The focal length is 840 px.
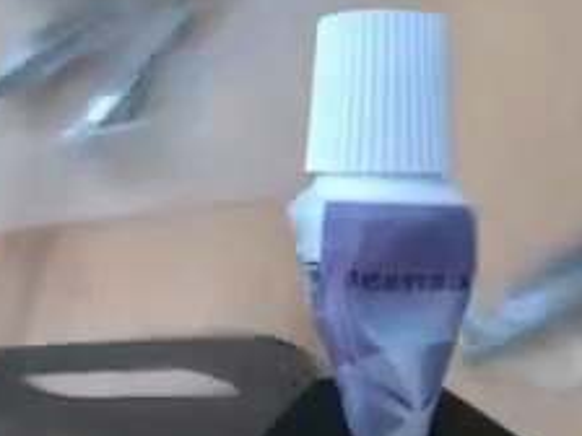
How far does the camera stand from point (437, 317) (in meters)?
0.083

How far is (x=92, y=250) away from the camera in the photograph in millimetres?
317

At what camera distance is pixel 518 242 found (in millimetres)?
244

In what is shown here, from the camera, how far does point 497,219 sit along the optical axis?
0.251 meters

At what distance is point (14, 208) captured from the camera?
0.332 metres

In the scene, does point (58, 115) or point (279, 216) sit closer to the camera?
point (279, 216)

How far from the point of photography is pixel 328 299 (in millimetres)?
85

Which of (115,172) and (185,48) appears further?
(185,48)

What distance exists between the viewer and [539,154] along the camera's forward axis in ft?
0.835

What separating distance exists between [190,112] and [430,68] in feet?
0.800

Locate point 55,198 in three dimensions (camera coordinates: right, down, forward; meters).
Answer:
(-0.088, -0.007, 0.316)

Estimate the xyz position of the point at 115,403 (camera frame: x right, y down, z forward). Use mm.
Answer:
(-46, 49, 221)

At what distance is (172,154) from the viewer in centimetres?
29.2

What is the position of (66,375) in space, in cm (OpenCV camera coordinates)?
(-5.4, 3.8, 20.2)

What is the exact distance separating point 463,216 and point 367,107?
15 mm

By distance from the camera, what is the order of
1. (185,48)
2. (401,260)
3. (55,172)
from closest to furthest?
(401,260) < (55,172) < (185,48)

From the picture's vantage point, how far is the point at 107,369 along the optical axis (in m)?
0.194

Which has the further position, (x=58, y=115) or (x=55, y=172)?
(x=58, y=115)

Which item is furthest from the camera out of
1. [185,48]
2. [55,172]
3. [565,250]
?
[185,48]

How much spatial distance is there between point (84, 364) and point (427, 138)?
0.133 m

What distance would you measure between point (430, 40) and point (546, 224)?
16.5 centimetres

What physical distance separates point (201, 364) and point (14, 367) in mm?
54
